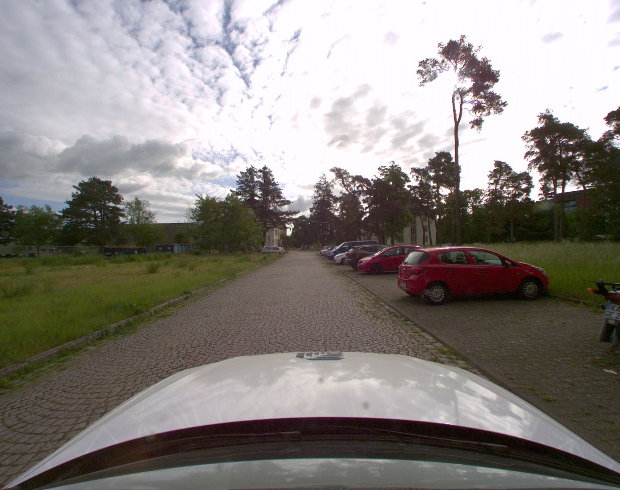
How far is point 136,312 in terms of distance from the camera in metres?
6.89

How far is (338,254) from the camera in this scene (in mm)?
24515

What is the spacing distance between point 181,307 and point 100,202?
76541 mm

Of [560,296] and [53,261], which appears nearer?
[560,296]

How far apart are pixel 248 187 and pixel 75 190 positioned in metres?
40.8

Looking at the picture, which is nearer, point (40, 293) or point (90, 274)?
point (40, 293)

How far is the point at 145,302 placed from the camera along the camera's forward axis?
24.8 feet

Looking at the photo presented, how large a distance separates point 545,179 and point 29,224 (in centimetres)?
10789

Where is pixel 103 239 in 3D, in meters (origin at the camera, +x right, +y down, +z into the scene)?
(-52.74, -1.43, 74.76)

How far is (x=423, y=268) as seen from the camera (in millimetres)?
7484

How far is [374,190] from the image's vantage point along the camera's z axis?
162 ft

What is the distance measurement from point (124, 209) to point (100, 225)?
6.89 metres

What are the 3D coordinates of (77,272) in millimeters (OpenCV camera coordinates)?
(-15741, 1815, 19883)

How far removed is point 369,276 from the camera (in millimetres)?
14574

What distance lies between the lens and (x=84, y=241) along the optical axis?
73.8 m

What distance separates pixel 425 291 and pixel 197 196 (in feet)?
154

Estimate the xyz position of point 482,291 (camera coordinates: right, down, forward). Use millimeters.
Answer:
(4507, 1199, 7415)

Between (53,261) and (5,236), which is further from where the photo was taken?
(5,236)

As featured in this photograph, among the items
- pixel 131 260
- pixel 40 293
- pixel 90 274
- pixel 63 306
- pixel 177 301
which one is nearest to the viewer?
pixel 63 306

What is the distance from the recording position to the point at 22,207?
73639 millimetres

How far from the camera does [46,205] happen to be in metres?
71.0

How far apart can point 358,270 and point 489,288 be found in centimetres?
1067

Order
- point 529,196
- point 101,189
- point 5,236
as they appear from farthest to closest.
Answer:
point 5,236
point 101,189
point 529,196
